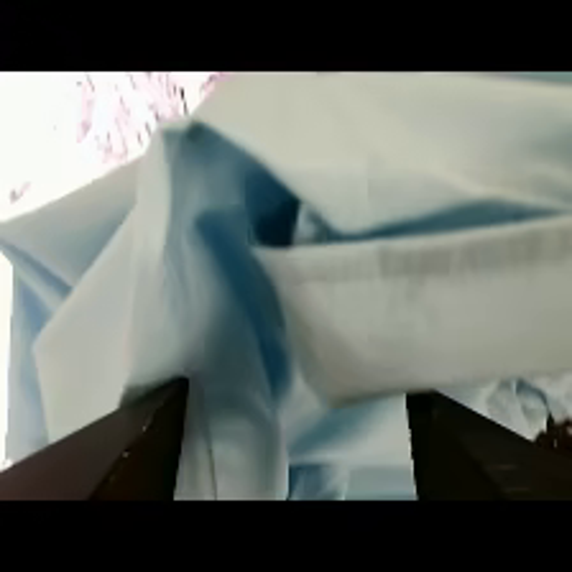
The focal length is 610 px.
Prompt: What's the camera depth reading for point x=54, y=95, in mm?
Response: 262

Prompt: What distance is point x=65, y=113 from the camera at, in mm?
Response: 264

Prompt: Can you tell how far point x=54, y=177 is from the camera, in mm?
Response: 263

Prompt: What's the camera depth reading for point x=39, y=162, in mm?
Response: 262

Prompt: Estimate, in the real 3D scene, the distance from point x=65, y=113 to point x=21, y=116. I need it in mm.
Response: 18

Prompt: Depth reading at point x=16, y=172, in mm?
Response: 259

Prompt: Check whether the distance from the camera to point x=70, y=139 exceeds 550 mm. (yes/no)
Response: no

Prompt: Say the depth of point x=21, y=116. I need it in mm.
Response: 259

